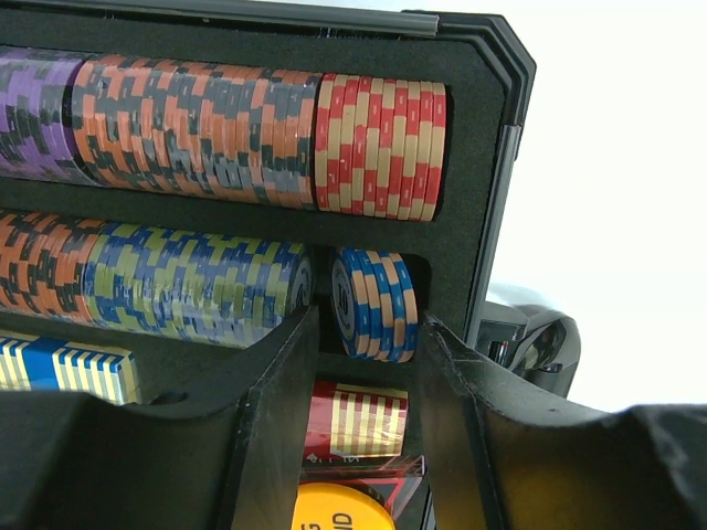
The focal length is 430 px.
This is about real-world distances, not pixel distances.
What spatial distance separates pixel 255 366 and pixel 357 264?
5.1cm

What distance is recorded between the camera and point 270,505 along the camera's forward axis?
0.277ft

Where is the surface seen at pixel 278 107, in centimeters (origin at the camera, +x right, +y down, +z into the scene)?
(-2.1, -4.1, 11.1)

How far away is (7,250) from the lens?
13.7 cm

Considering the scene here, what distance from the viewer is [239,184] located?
0.396ft

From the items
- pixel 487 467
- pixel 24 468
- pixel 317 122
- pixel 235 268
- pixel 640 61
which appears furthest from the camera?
pixel 640 61

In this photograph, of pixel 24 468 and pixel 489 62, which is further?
pixel 489 62

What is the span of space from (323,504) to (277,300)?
0.078 metres

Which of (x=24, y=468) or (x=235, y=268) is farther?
(x=235, y=268)

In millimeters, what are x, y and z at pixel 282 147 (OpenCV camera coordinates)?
(-20, -31, 112)

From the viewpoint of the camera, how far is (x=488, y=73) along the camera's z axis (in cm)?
11.5

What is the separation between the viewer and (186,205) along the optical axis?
0.453 feet

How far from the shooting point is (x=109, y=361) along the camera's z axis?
0.519 ft

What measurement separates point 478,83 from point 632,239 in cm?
10.8

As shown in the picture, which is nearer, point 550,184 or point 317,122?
point 317,122

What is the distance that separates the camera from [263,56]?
11.9 centimetres

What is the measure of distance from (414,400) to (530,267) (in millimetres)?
79

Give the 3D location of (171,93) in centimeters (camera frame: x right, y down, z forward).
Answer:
(-5.0, -4.6, 11.3)

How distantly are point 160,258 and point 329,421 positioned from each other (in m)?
0.080

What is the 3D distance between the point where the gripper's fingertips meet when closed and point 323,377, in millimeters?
27

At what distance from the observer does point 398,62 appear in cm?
11.6

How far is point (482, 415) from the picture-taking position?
65 mm

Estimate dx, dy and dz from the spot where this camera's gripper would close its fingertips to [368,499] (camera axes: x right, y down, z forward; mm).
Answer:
(2, 64, 3)

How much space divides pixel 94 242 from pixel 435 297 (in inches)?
4.36

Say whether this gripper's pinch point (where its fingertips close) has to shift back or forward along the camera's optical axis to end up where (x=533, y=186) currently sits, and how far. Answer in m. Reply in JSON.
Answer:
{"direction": "forward", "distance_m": 0.024}

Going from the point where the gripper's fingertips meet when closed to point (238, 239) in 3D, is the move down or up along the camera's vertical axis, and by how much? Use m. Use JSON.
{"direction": "up", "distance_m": 0.028}

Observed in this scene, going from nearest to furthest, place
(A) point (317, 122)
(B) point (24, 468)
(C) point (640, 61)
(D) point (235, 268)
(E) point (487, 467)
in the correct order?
(B) point (24, 468) < (E) point (487, 467) < (A) point (317, 122) < (D) point (235, 268) < (C) point (640, 61)
